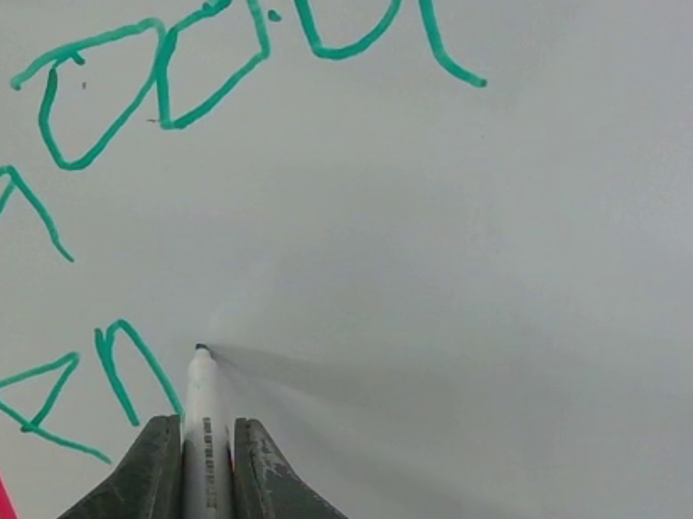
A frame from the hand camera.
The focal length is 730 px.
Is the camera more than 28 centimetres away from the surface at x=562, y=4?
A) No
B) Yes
A
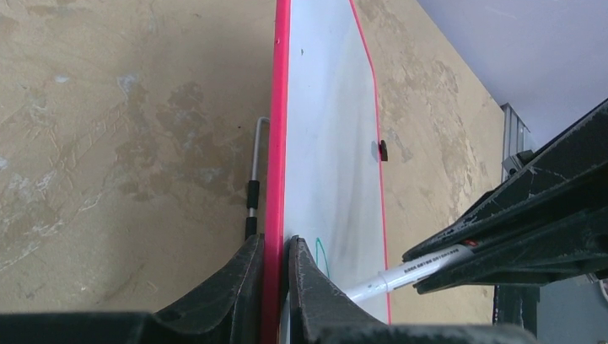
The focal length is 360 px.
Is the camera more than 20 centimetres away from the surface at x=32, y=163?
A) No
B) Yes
B
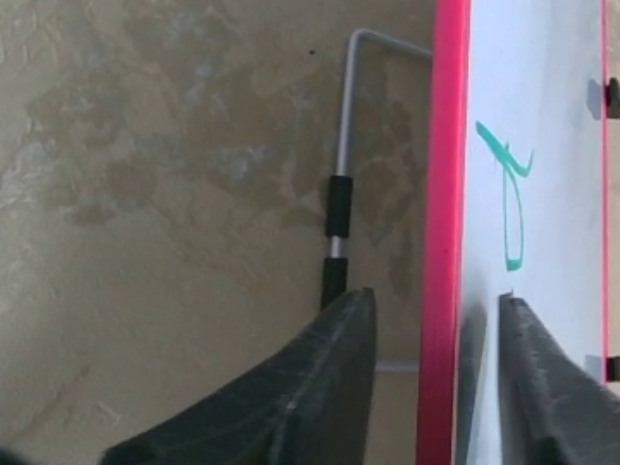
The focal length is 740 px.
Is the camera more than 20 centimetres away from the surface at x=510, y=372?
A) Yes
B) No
B
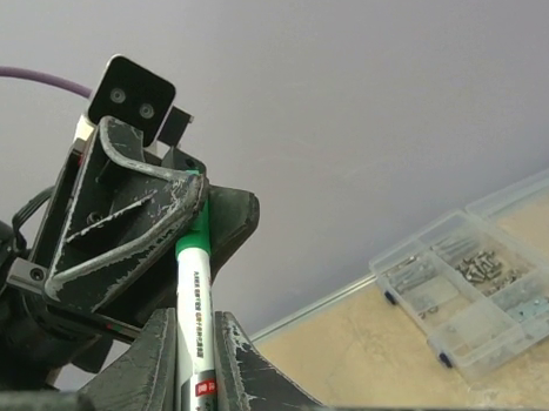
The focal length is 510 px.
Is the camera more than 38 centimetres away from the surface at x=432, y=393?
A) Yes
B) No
A
